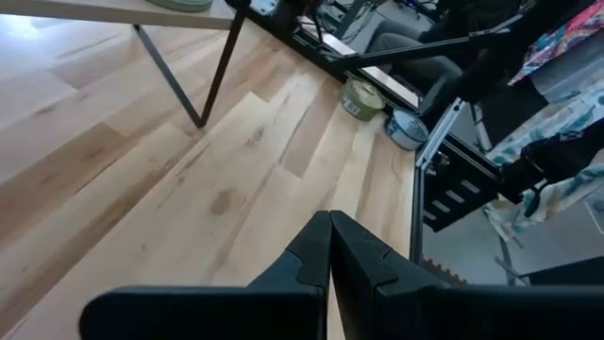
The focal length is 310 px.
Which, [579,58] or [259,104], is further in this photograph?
[579,58]

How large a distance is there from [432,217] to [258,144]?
0.54 meters

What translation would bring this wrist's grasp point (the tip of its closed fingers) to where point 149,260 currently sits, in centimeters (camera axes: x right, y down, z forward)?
(-14.5, 5.7, 15.5)

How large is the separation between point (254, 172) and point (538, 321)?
1.167 feet

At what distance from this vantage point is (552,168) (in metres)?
0.61

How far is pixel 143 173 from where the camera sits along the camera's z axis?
309 mm

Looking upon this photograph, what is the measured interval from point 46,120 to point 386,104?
0.55 meters

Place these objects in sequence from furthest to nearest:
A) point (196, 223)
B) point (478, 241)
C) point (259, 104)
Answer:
point (478, 241), point (259, 104), point (196, 223)

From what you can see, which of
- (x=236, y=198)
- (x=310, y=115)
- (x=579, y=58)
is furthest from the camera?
(x=579, y=58)

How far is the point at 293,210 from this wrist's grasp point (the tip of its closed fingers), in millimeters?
266

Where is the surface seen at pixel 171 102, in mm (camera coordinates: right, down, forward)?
(-167, -88, 383)

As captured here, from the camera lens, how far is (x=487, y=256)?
2.13 m

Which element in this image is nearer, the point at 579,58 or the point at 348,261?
the point at 348,261

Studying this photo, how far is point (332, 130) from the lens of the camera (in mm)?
516

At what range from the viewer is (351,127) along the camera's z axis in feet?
1.80

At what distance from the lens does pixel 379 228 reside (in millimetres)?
428

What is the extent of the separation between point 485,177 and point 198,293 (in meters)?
0.75

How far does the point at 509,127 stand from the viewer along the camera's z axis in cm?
309.8

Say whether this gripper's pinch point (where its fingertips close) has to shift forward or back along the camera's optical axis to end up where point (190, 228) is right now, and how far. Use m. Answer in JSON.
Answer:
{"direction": "forward", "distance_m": 0.189}

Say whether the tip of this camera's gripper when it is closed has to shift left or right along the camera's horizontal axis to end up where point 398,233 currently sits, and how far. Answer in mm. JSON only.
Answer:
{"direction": "right", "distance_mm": 126}

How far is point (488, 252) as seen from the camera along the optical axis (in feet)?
7.10

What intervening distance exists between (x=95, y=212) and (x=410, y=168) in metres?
0.48

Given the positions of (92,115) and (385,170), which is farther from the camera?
(385,170)

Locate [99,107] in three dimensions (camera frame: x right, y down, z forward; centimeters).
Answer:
(-22.2, -7.1, 32.9)

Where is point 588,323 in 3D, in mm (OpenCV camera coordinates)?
(34, 18, 36)

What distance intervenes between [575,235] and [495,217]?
498 mm

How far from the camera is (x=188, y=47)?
0.46 meters
